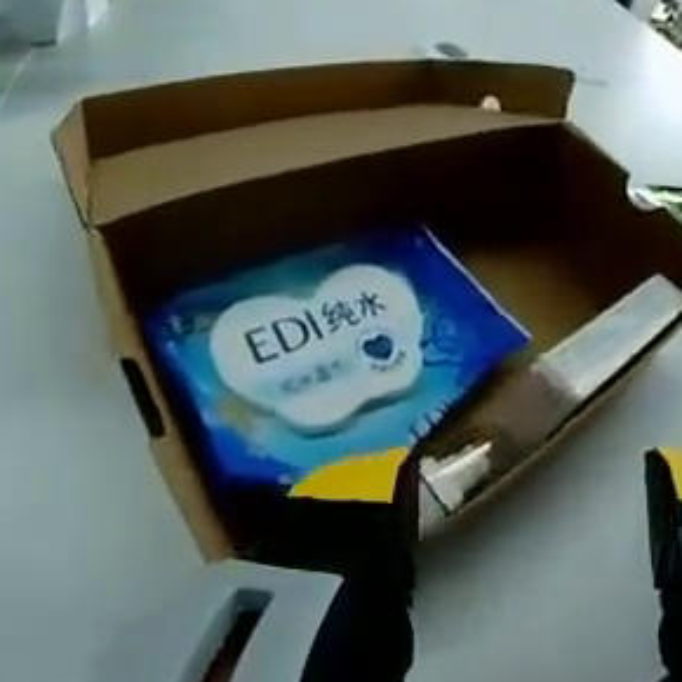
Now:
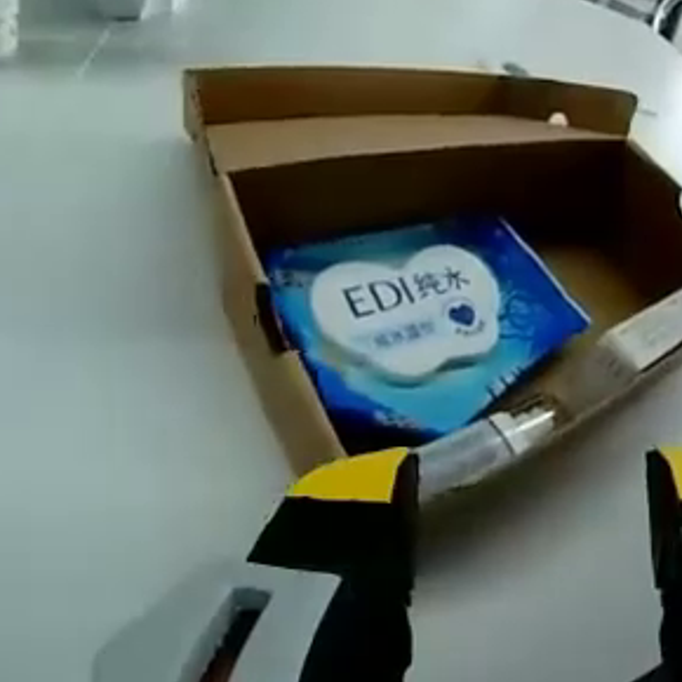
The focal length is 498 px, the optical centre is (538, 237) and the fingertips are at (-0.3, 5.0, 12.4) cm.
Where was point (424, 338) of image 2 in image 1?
[335, 379]
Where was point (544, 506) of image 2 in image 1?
[488, 551]
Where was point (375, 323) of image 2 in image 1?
[279, 368]
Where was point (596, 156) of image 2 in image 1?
[528, 143]
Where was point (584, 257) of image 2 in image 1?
[519, 259]
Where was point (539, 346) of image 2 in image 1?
[469, 372]
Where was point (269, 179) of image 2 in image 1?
[153, 221]
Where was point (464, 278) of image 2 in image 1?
[381, 303]
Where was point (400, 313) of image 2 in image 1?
[308, 353]
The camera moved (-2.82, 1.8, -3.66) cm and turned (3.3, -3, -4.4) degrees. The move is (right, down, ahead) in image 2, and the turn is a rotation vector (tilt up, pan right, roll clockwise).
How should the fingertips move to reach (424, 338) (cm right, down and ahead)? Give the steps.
In image 1: (335, 379)
Lens distortion: too large to triangulate
Depth by eye ≈ 24.1 cm
Right of the camera ≈ -5.7 cm
Down from the camera ≈ 5.1 cm
Offset = (right, down, depth) - fingertips = (-5.7, 5.1, 24.1) - (-0.3, 5.0, 12.4) = (-5.4, 0.1, 11.7) cm
Is that point where the fingertips would close? no
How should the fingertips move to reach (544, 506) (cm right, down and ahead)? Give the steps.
In image 1: (488, 551)
Lens distortion: too large to triangulate
Depth by eye ≈ 23.0 cm
Right of the camera ≈ 0.3 cm
Down from the camera ≈ 13.9 cm
Offset = (right, down, depth) - fingertips = (0.3, 13.9, 23.0) - (-0.3, 5.0, 12.4) = (0.6, 8.9, 10.6) cm
Is that point where the fingertips would close? no
